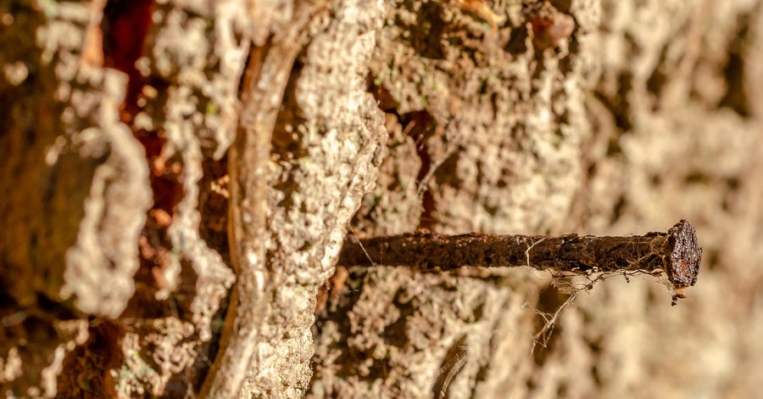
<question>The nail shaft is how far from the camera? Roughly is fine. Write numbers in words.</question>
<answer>thirteen centimetres</answer>
